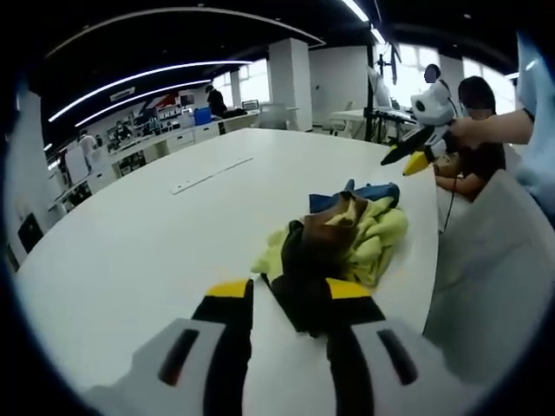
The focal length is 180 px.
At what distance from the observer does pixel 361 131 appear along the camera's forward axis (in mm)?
2129

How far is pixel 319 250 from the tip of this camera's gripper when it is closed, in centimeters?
5.2

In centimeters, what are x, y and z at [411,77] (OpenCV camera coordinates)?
(301.0, -301.1, 279.5)

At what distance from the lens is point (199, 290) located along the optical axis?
194 mm

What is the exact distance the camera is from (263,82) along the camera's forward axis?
4.786 meters

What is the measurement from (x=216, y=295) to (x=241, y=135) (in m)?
1.049

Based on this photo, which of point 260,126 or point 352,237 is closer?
point 352,237

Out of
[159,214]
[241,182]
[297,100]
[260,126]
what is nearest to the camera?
[159,214]

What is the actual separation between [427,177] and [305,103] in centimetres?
442.4

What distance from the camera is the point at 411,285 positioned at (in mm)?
172

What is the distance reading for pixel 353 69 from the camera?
3.680 metres

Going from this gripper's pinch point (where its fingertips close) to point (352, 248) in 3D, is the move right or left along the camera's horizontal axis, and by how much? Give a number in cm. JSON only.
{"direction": "right", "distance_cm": 7.3}

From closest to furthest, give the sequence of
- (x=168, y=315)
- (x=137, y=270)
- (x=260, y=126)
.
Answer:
(x=168, y=315)
(x=137, y=270)
(x=260, y=126)

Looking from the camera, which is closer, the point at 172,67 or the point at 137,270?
the point at 137,270

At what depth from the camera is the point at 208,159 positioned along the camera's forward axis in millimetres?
649

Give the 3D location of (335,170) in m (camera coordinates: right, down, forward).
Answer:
(0.132, -0.088, 0.473)

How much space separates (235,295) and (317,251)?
9.6 cm

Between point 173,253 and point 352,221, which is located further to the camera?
point 173,253

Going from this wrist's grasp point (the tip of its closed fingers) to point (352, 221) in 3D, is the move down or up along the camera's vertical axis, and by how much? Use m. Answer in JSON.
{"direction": "up", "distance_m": 0.030}

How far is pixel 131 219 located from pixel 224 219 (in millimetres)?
277

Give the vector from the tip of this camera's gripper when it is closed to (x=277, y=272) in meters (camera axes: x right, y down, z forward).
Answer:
(-0.006, 0.025, 0.065)

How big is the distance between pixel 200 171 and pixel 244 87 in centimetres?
618.2

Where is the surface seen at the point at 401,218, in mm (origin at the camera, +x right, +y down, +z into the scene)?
(157, 21, 211)

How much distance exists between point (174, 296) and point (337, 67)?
5578 mm

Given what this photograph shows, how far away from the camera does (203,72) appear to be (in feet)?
16.159

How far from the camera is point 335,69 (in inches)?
155.40

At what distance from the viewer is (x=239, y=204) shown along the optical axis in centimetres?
36.2
